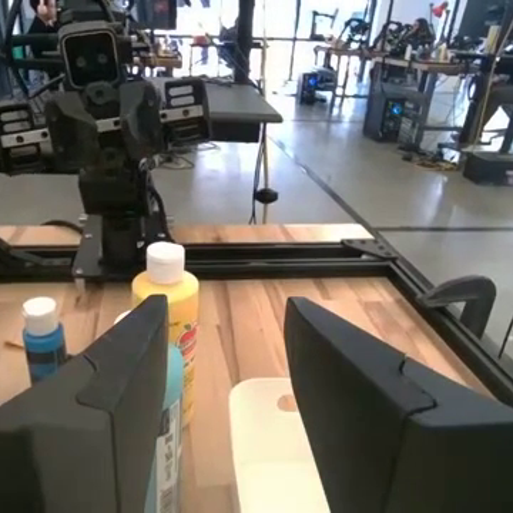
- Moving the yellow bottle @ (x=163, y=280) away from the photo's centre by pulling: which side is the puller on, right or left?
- left
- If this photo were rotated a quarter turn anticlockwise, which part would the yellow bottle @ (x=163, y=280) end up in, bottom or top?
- bottom
